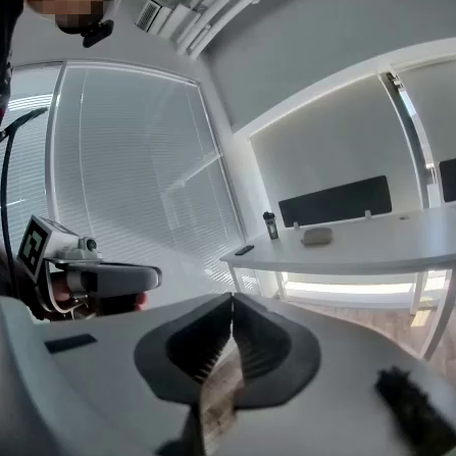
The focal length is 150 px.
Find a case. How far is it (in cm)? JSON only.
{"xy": [318, 235], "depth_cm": 77.8}
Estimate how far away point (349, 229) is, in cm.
81.0
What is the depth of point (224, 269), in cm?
115.1
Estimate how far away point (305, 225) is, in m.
1.173
